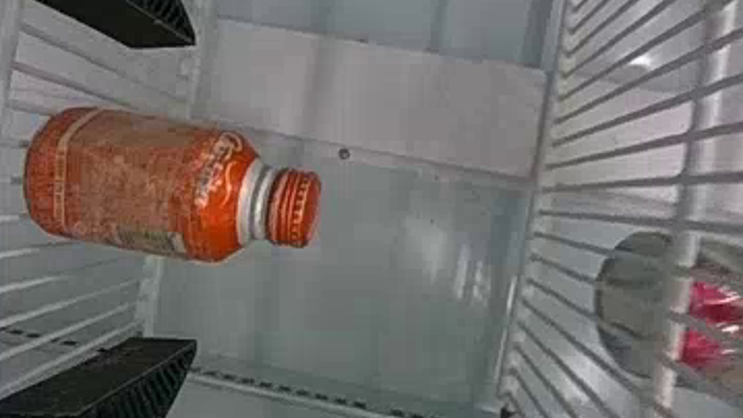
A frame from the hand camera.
In real life, the orange bottle near x=158, y=185 is about 5.0 in long.
In reality, the orange bottle near x=158, y=185 is 2.3 in wide.
